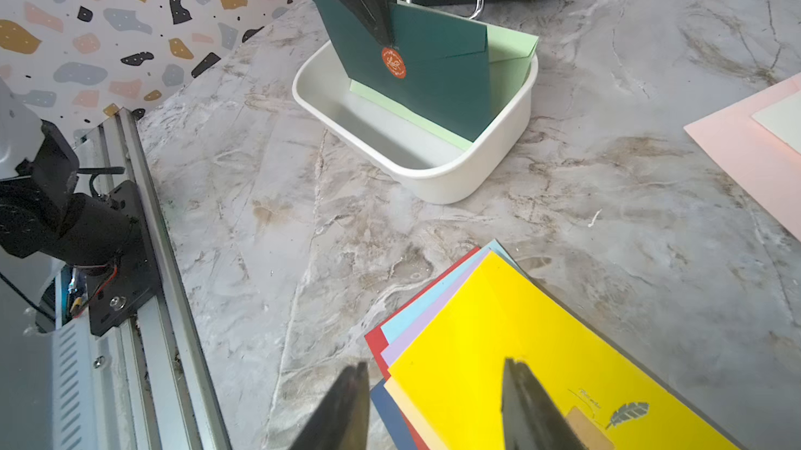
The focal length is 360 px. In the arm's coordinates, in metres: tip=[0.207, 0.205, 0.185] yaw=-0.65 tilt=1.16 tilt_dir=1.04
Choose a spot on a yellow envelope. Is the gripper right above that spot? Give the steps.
Yellow envelope: pixel (514, 329)
Where the gripper would land: (513, 443)
Gap right in the picture ≈ 0.009 m
Gap up in the picture ≈ 0.059 m
Picture right, in the arm's axes = (cos(yaw), sin(yaw)) = (cos(-0.65), sin(-0.65)) = (0.796, -0.605)
Picture up, in the arm's axes = (-sin(yaw), cos(yaw)) = (0.605, 0.796)
Move = gap right * picture right + gap up * picture up = 0.009 * (0.796, -0.605) + 0.059 * (0.605, 0.796) = (0.043, 0.042) m
Target = tip + move = (0.207, 0.205) + (0.043, 0.042) = (0.250, 0.247) m
Length of the move = sqrt(0.043^2 + 0.042^2) = 0.060 m
Lined up (within 0.02 m)? 0.060 >= 0.02, so no
